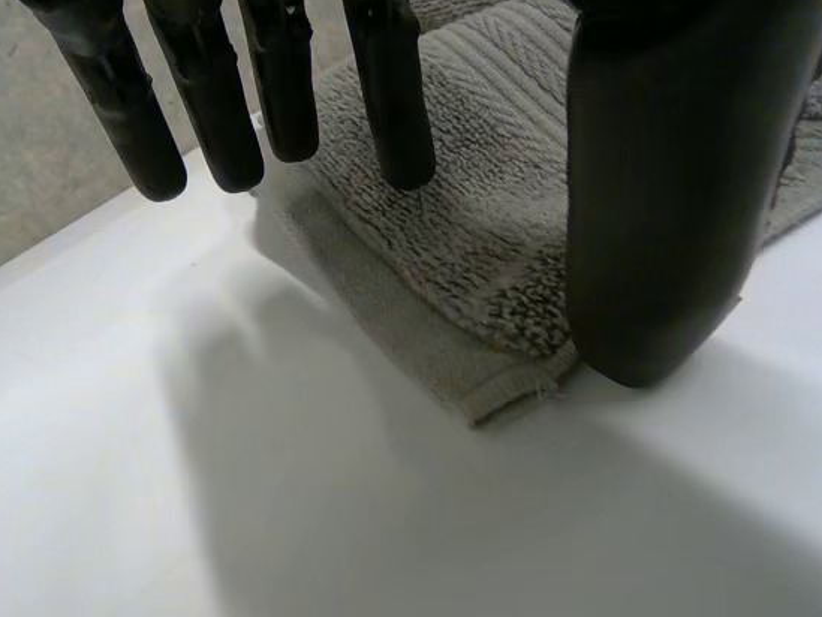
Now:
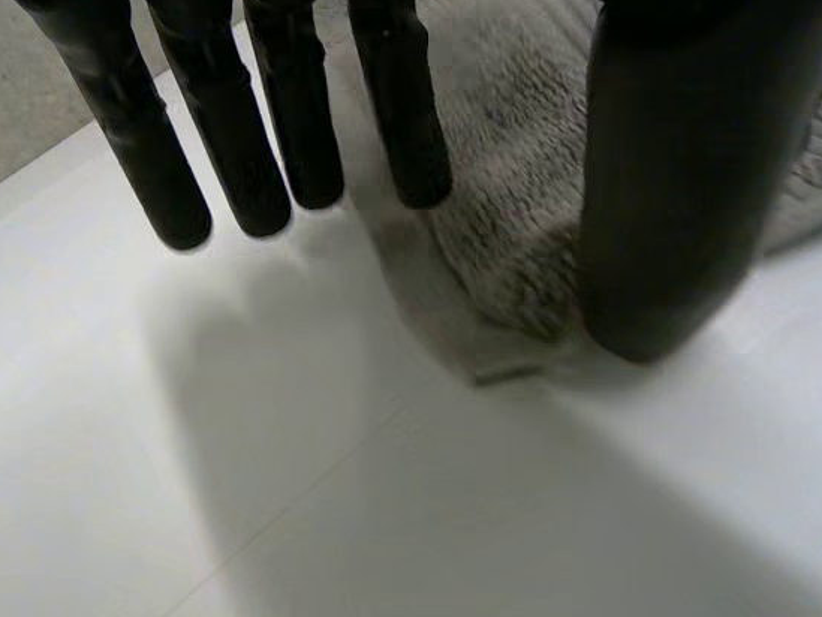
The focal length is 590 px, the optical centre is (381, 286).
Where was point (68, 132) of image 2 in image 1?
[20, 250]
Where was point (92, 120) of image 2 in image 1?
[45, 239]
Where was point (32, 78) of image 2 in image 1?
out of view
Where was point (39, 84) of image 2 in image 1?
out of view
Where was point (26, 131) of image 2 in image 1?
out of view
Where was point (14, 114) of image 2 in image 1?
out of view
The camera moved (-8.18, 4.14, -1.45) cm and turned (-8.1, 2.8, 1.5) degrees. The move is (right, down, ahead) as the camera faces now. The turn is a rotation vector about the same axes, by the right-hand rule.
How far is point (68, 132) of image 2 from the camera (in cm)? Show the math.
Match in image 1: (20, 250)
Lens distortion: small
Corrected for the turn = (20, 250) rotated by (8.1, -2.8, -1.5) degrees = (-30, 173)
Shift in x = -30 - 68 = -98 px
Pixels from centre = -30 - 381 = -411 px
Depth = (focal length · move right - pixels from centre · move ahead) / shift = (590 · (-8.18) - (-411) · (-1.45)) / (-98) = (-4826.2 - 595.95) / (-98) = -5422.15 / (-98) = 55.3 cm
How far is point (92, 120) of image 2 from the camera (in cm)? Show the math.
Match in image 1: (45, 239)
Lens distortion: small
Corrected for the turn = (45, 239) rotated by (8.1, -2.8, -1.5) degrees = (-4, 161)
Shift in x = -4 - 92 = -96 px
Pixels from centre = -4 - 381 = -385 px
Depth = (focal length · move right - pixels from centre · move ahead) / shift = (590 · (-8.18) - (-385) · (-1.45)) / (-96) = (-4826.2 - 558.25) / (-96) = -5384.45 / (-96) = 56.1 cm
